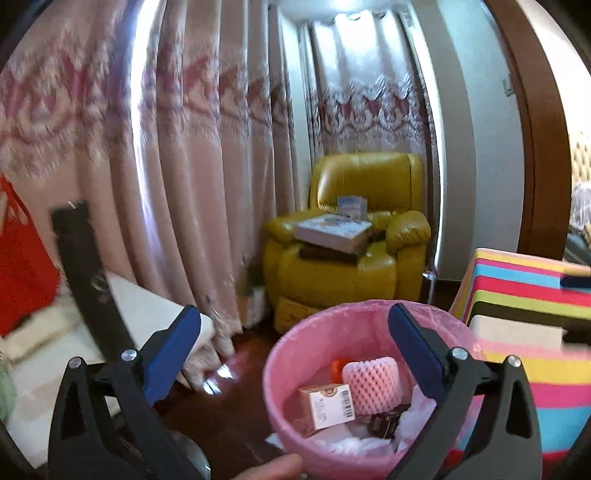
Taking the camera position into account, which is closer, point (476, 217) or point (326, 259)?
point (326, 259)

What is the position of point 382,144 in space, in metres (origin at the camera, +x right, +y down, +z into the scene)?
(0.716, -0.804, 1.650)

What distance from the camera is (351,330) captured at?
323 millimetres

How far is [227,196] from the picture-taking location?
1.149 m

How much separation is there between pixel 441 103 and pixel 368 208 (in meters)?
0.982

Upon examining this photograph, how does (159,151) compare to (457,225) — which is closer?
(159,151)

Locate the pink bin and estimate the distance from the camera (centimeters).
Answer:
[369,314], 31.5 centimeters

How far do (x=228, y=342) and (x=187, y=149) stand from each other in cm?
92.8

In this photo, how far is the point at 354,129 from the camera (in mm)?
1725

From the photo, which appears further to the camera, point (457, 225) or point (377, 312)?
point (457, 225)

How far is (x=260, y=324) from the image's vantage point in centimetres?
135.9

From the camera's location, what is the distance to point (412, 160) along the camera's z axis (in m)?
1.422

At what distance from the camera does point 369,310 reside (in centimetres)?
31.4

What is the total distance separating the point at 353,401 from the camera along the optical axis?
0.743ft

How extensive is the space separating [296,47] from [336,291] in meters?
2.081

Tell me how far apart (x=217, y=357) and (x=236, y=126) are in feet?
3.928

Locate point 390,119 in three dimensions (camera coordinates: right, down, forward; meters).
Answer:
(0.772, -0.999, 1.539)

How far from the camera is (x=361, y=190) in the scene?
59.74 inches
